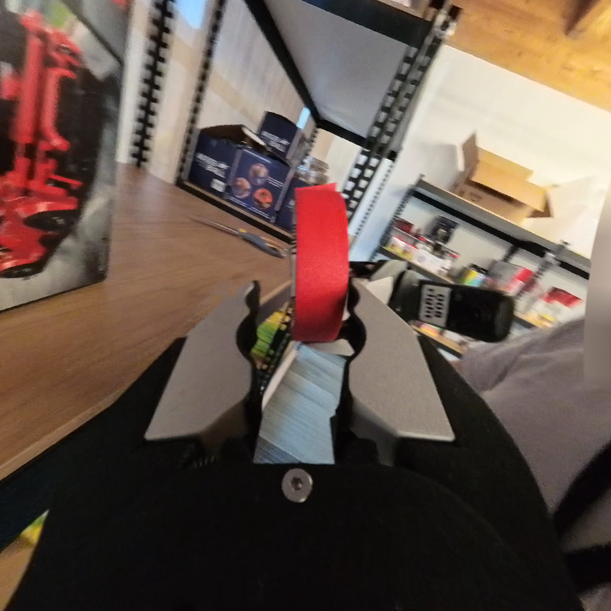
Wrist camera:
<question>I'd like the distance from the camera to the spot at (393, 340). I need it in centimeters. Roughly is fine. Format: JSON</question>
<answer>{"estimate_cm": 9}</answer>
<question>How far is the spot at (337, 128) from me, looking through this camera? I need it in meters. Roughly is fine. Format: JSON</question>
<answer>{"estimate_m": 1.75}</answer>
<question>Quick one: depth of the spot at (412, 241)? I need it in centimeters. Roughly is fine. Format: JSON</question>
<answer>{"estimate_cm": 240}</answer>
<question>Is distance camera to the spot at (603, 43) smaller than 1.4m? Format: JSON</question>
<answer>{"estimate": false}</answer>
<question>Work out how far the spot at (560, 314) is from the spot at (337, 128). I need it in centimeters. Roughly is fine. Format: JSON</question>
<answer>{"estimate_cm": 251}</answer>
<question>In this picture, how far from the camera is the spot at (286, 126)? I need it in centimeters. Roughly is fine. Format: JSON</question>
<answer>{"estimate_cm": 102}</answer>
